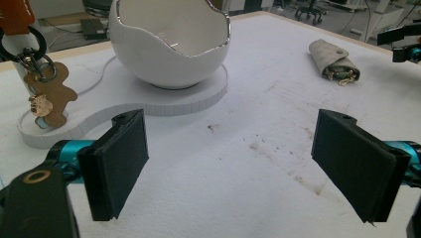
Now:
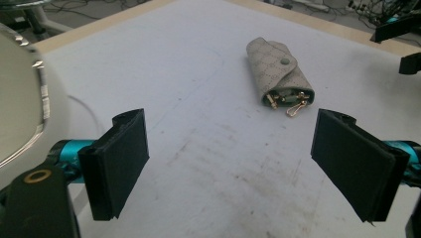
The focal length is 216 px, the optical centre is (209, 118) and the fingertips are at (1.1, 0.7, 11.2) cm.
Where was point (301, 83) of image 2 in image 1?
[351, 65]
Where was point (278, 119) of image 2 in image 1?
[333, 85]
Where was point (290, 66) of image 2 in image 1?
[343, 54]
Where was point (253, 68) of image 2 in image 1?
[315, 56]
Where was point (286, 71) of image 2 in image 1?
[341, 56]
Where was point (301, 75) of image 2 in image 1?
[350, 62]
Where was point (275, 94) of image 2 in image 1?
[331, 70]
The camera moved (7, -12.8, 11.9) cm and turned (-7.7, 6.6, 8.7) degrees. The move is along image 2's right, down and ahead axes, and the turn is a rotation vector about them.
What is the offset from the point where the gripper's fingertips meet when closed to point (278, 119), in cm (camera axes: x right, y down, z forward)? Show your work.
In image 1: (333, 85)
Lens distortion: small
With the camera's turn undone = (333, 85) rotated by (7.7, -6.6, -8.7) degrees = (297, 41)
Parallax in y = 41 - 119 = -78 px
Pixels from centre = 41 - 118 = -77 px
Depth = (focal length * move down - pixels from centre * move ahead) / parallax = (216 * (-12.8) - (-77) * 11.9) / (-78) = (-2764.8 - (-916.3)) / (-78) = -1848.5 / (-78) = 23.7 cm
Right of the camera = (x - centre x) * depth / focal length = (278 - 209) * 23.7 / 216 = 7.6 cm
Down from the camera = (y - centre y) * depth / focal length = (119 - 118) * 23.7 / 216 = 0.1 cm
Offset = (right, down, depth) - fingertips = (7.6, 0.1, 23.7) - (1.1, 0.7, 11.2) = (6.5, -0.6, 12.5) cm
Between the fingers? no
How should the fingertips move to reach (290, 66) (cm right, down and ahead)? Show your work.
In image 1: (343, 54)
Lens distortion: small
With the camera's turn undone = (343, 54) rotated by (7.7, -6.6, -8.7) degrees = (304, 8)
Parallax in y = 8 - 66 = -58 px
Pixels from centre = 8 - 118 = -110 px
Depth = (focal length * move down - pixels from centre * move ahead) / parallax = (216 * (-12.8) - (-110) * 11.9) / (-58) = (-2764.8 - (-1309)) / (-58) = -1455.8 / (-58) = 25.1 cm
Right of the camera = (x - centre x) * depth / focal length = (290 - 209) * 25.1 / 216 = 9.4 cm
Down from the camera = (y - centre y) * depth / focal length = (66 - 118) * 25.1 / 216 = -6.0 cm
Offset = (right, down, depth) - fingertips = (9.4, -6.0, 25.1) - (1.1, 0.7, 11.2) = (8.3, -6.7, 13.9) cm
Between the fingers? no
